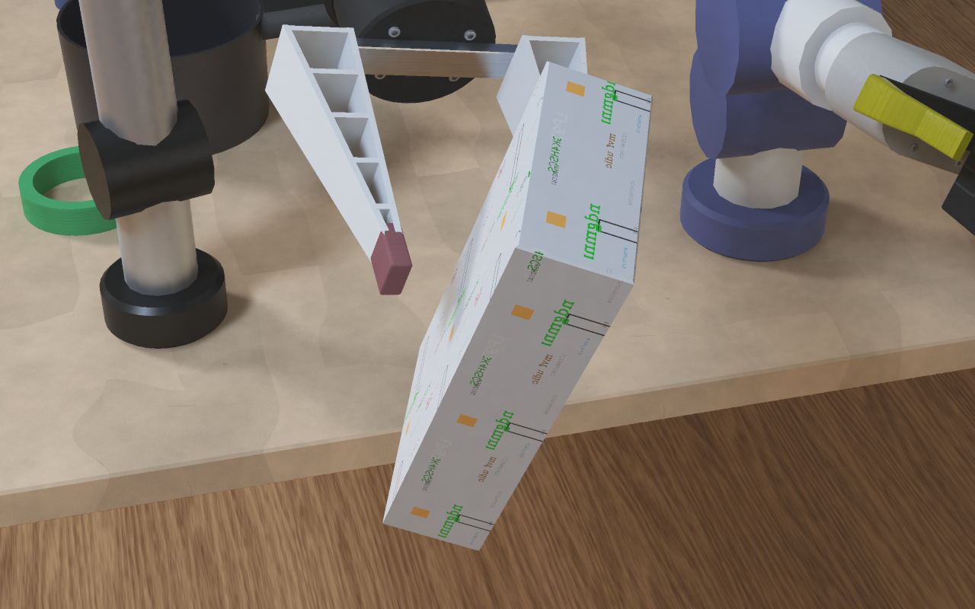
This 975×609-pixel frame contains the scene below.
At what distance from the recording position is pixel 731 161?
3.910ft

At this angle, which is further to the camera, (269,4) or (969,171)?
(269,4)

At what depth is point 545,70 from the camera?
1.860ft

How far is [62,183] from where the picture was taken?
1.29 metres

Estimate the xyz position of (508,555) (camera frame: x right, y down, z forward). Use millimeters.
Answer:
(24, 285, 1825)

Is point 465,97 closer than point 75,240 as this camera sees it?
No

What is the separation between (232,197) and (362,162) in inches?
26.68

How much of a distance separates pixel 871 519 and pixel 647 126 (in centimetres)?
140.8

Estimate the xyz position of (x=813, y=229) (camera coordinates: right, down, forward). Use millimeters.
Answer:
(245, -56, 1204)

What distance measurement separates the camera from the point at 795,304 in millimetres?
1162

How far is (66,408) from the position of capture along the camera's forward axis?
1.06 metres

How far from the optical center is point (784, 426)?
6.608ft

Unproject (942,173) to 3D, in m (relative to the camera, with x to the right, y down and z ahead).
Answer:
(0.373, -0.108, 1.314)

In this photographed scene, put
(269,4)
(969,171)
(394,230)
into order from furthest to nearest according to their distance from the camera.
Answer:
(269,4)
(969,171)
(394,230)

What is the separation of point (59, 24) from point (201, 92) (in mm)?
134

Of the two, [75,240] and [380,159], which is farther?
[75,240]

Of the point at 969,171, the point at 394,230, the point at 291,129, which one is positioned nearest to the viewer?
the point at 394,230

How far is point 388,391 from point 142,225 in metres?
0.20

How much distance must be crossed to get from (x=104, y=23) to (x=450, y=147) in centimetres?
40.7

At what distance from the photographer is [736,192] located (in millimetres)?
1201

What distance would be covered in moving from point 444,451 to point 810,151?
32.25 inches

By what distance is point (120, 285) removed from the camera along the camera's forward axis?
111.5 centimetres

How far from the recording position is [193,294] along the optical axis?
1.11 m
